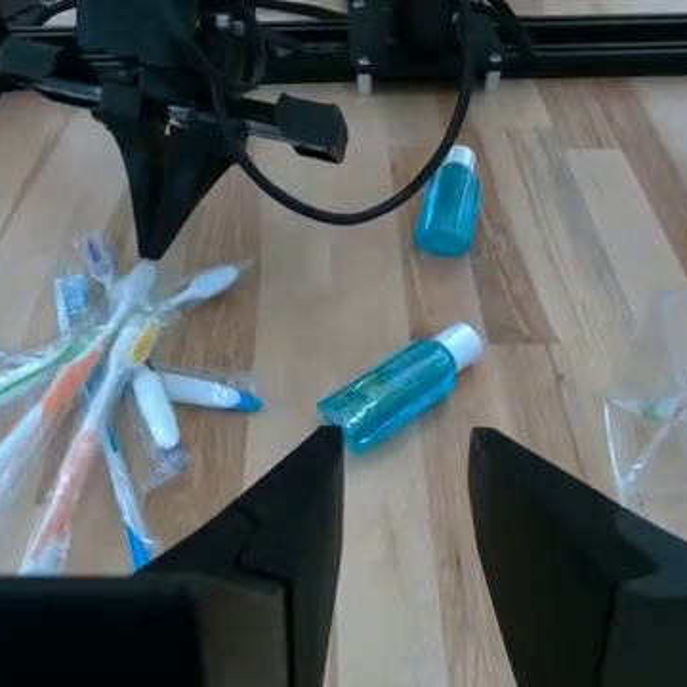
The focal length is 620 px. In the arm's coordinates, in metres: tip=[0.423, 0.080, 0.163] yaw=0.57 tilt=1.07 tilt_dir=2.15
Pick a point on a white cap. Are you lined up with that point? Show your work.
White cap: at (458, 336)
Going straight down, the gripper lands at: (382, 682)
Error right in the image ≈ 0.045 m
Error up in the image ≈ 0.158 m
Image right, in the arm's axes = (cos(yaw), sin(yaw)) = (cos(0.57), sin(0.57)) = (0.842, 0.540)
Image up, in the arm's axes = (-sin(yaw), cos(yaw)) = (-0.540, 0.842)
Move = error right * image right + error up * image up = 0.045 * (0.842, 0.540) + 0.158 * (-0.540, 0.842) = (-0.047, 0.157) m
New position = tip + move = (0.423, 0.080) + (-0.047, 0.157) = (0.376, 0.237) m
Distance to move = sqrt((-0.047)^2 + 0.157^2) = 0.164 m
Lined up (within 0.02 m)? 0.164 >= 0.02, so no
